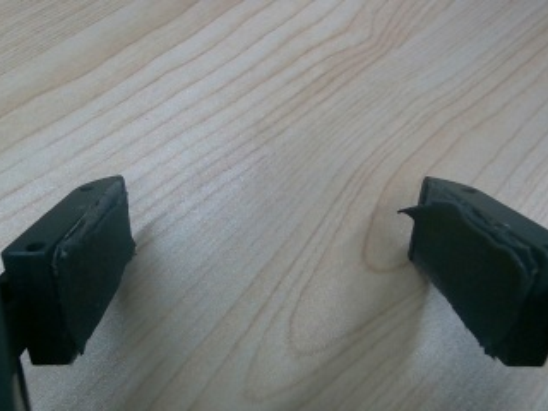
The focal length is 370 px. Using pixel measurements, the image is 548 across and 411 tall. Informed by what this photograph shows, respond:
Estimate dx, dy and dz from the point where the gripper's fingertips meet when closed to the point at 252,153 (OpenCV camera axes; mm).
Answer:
(-7, -23, 1)

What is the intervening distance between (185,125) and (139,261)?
0.046 metres

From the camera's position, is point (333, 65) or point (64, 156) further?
point (333, 65)

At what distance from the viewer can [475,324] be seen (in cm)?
7.6

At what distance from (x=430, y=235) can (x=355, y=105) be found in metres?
0.055

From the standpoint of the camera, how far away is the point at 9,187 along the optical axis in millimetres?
103

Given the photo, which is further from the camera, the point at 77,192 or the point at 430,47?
the point at 430,47

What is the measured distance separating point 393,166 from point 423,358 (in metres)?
0.054

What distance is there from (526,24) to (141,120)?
0.148 meters

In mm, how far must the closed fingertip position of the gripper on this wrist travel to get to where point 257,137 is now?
29

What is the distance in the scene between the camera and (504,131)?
12.6cm

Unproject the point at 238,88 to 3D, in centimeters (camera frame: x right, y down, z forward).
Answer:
(-1.2, -4.0, 12.5)

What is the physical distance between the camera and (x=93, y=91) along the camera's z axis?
0.393 ft

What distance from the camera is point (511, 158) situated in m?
0.121

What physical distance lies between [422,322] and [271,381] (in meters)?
0.041

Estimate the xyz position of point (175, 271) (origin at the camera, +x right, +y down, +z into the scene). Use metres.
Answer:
(-0.026, 0.018, 0.097)

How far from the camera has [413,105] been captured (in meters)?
0.127

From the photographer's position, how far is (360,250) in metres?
0.104

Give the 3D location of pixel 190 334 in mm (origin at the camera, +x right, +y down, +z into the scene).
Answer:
(-21, 32, 91)

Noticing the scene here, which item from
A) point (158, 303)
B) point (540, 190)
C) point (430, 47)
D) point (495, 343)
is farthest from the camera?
point (430, 47)

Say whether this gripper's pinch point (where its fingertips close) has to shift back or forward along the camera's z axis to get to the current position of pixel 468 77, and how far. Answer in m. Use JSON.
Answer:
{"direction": "forward", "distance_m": 0.022}

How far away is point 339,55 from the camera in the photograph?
0.135m

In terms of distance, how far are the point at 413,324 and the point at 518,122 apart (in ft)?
0.258

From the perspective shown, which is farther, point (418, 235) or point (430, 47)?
point (430, 47)

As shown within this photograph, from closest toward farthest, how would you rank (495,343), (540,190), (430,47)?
(495,343) → (540,190) → (430,47)

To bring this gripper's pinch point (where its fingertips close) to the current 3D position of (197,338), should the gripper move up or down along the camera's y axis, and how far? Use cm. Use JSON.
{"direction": "down", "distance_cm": 2.6}

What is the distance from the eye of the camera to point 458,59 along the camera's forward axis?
138mm
